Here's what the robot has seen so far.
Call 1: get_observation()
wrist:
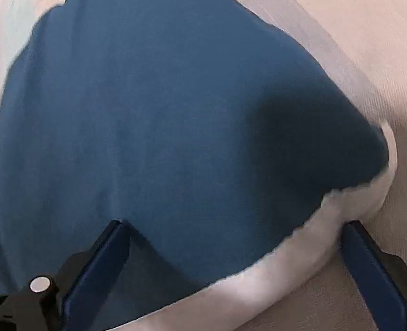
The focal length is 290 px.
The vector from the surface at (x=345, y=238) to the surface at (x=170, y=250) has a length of 0.07m.
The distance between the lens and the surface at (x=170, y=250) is 0.12m.
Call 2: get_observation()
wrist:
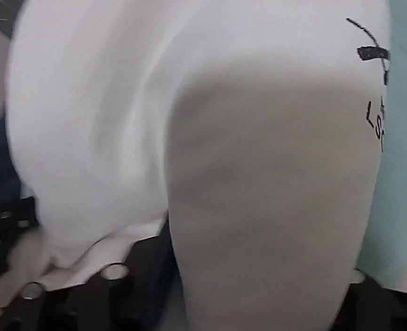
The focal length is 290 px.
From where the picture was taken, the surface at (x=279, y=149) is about 0.08m away.
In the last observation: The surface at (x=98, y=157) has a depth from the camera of 0.11m.
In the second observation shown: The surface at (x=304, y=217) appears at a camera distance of 0.07m.
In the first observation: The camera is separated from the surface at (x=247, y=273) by 0.10m.
